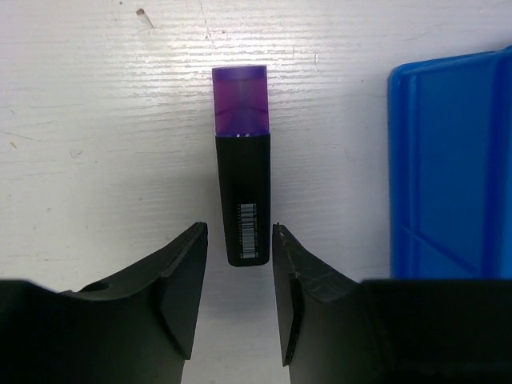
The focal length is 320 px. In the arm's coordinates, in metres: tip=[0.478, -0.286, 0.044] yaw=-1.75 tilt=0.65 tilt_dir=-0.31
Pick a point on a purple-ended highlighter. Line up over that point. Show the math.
Purple-ended highlighter: pixel (241, 98)
Spot straight below the gripper: (236, 219)
Offset right in the picture: about 0.002 m
Offset up in the picture: about 0.061 m
Picture right, in the arm's axes = (cos(yaw), sin(yaw)) = (cos(-1.75), sin(-1.75)) = (-0.178, -0.984)
Picture up, in the arm's axes = (-sin(yaw), cos(yaw)) = (0.984, -0.178)
Move = offset right * picture right + offset up * picture up = 0.002 * (-0.178, -0.984) + 0.061 * (0.984, -0.178) = (0.060, -0.013) m
Goal = tip + move = (0.478, -0.286) + (0.060, -0.013) = (0.538, -0.299) m
Length of the move = sqrt(0.060^2 + (-0.013)^2) = 0.061 m
Lined up already (within 0.02 m)? 0.061 >= 0.02, so no
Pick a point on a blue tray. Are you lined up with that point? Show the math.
Blue tray: pixel (450, 104)
Spot straight below the gripper: (236, 219)
Offset right in the picture: about 0.083 m
Offset up in the picture: about 0.058 m
Picture right, in the arm's axes = (cos(yaw), sin(yaw)) = (cos(-1.75), sin(-1.75)) = (-0.178, -0.984)
Picture up, in the arm's axes = (-sin(yaw), cos(yaw)) = (0.984, -0.178)
Move = offset right * picture right + offset up * picture up = 0.083 * (-0.178, -0.984) + 0.058 * (0.984, -0.178) = (0.042, -0.092) m
Goal = tip + move = (0.478, -0.286) + (0.042, -0.092) = (0.520, -0.378) m
Length of the move = sqrt(0.042^2 + (-0.092)^2) = 0.101 m
Lined up (within 0.02 m)? 0.101 >= 0.02, so no
